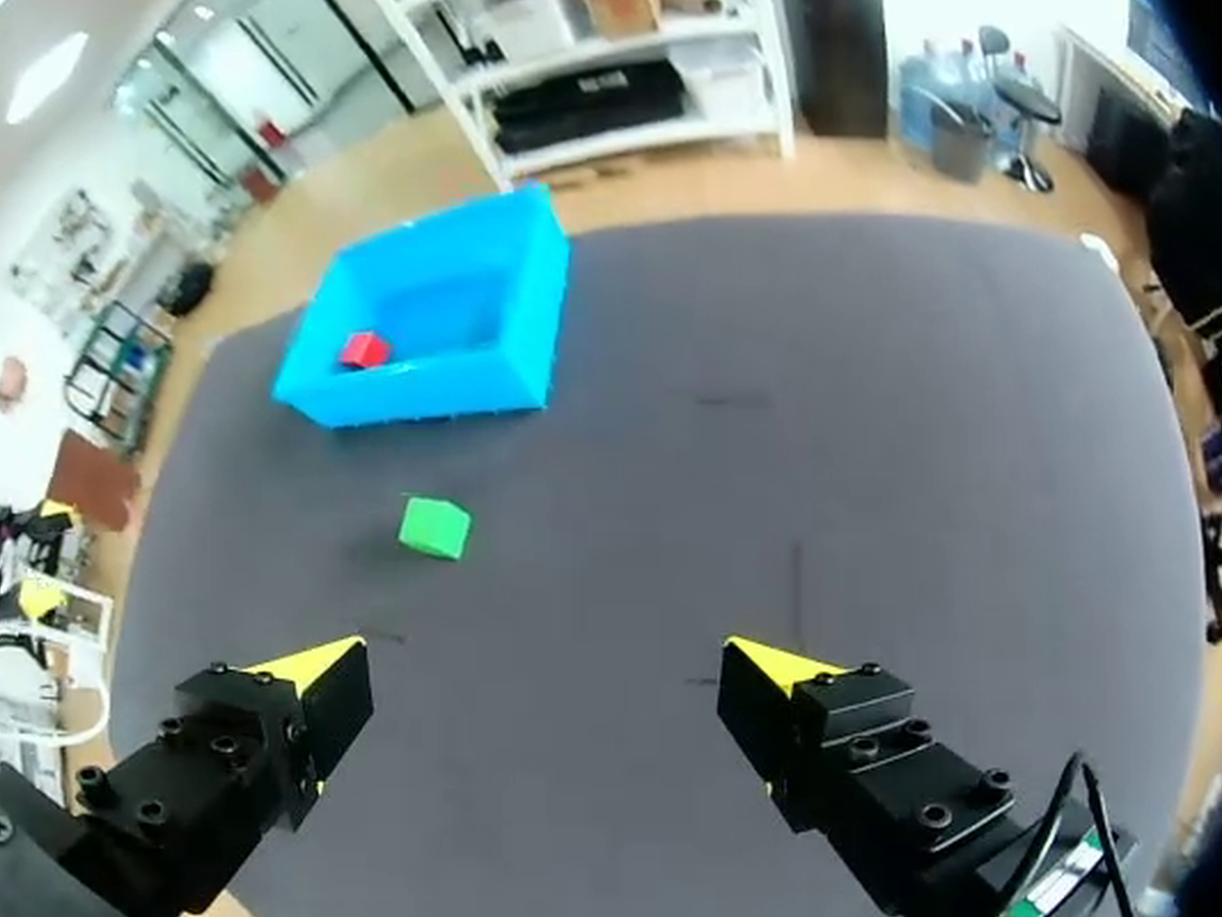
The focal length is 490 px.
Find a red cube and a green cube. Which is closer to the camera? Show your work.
Red cube: pixel (365, 351), depth ≈ 38.2 cm
Green cube: pixel (436, 528), depth ≈ 29.0 cm
Comparison: 29.0 < 38.2
Closer to the camera: green cube
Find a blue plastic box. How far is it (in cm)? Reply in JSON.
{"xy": [461, 287], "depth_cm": 41.2}
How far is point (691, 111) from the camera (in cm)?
132.8
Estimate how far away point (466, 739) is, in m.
0.259
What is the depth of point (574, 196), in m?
1.577
